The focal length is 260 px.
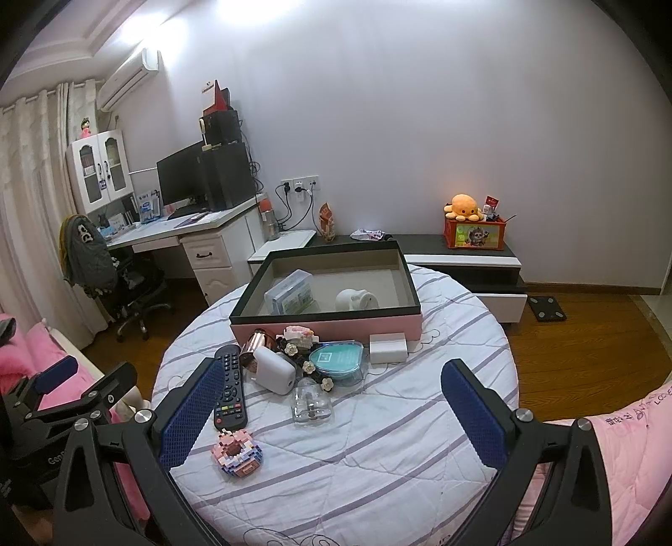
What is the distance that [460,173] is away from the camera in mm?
1237

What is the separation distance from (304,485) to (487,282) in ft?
4.211

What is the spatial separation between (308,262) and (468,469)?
486 mm

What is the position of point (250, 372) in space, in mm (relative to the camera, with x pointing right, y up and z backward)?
(-116, -122, -348)

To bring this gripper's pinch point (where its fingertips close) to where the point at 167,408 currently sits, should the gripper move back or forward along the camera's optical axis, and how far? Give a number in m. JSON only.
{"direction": "back", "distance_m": 0.061}

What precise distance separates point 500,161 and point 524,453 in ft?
5.265

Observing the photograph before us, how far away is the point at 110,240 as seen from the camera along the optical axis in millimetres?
1541

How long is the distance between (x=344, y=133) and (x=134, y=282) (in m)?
1.765

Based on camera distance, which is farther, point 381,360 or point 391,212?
point 391,212

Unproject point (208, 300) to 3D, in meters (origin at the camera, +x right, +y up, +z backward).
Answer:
(-0.746, -0.075, -1.461)

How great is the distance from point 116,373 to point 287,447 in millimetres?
194

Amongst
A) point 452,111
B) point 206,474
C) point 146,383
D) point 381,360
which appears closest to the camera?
point 206,474

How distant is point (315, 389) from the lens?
297 mm

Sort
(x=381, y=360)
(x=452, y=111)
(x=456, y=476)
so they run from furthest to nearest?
(x=452, y=111) > (x=381, y=360) > (x=456, y=476)

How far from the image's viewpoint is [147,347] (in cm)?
150.9

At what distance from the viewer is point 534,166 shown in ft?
3.448

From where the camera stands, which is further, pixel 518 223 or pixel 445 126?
pixel 518 223

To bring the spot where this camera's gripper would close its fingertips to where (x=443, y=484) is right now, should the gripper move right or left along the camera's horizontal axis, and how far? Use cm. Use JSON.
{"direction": "right", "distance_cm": 10.6}

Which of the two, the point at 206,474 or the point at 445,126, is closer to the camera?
the point at 206,474

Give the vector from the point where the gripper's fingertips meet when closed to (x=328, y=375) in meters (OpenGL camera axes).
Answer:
(-0.004, -0.070, -0.176)

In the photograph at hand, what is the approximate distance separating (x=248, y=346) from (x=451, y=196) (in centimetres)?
140.8

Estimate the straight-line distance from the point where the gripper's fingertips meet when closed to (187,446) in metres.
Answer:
0.082

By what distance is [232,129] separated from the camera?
122.6 cm

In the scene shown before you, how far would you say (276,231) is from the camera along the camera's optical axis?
62.88 inches

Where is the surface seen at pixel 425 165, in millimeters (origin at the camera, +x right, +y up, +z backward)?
(527, 684, -1270)

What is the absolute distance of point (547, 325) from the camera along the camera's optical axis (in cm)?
114.3

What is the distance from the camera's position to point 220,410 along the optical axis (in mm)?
281
